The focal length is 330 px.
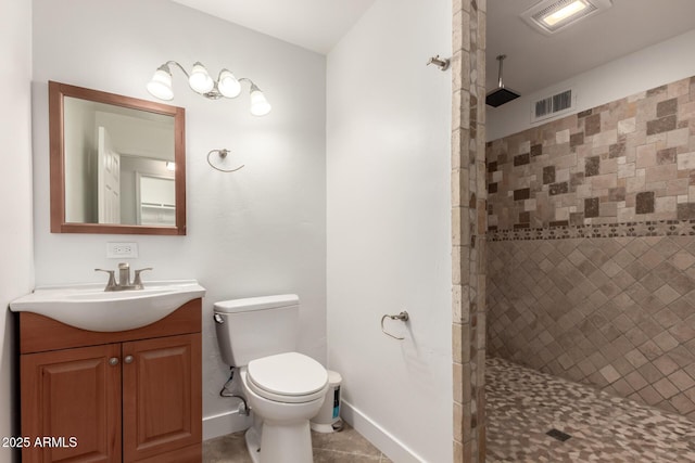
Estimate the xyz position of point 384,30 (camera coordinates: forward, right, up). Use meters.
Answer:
(1.83, 0.21, 1.11)

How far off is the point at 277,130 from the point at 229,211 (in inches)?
24.7

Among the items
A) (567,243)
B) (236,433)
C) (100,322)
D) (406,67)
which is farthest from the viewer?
(567,243)

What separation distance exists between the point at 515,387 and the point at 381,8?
2760mm

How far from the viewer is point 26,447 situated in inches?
49.1

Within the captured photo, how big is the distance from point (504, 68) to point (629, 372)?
2.36 meters

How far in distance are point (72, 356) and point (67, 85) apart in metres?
1.29

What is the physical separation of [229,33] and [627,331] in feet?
10.8

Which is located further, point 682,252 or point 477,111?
point 682,252

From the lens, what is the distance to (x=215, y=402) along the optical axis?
6.44 feet

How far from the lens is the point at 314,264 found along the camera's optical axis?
234 centimetres

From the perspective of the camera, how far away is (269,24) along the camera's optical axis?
2.09 metres

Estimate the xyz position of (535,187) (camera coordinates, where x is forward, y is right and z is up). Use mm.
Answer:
(2846, 1615, 382)

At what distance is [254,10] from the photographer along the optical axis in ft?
6.43

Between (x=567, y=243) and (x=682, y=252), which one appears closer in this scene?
(x=682, y=252)

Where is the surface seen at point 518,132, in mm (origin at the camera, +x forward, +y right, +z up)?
(2988, 1540, 890)

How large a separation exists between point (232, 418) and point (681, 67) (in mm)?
3539

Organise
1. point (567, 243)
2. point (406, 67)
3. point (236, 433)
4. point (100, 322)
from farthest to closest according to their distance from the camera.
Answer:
point (567, 243) > point (236, 433) > point (406, 67) > point (100, 322)

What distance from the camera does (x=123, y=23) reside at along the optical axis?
179cm

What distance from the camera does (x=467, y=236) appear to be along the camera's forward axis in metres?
1.36

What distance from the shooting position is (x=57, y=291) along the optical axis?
1.56 meters

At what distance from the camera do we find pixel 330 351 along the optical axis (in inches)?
91.7

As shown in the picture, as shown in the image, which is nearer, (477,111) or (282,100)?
(477,111)
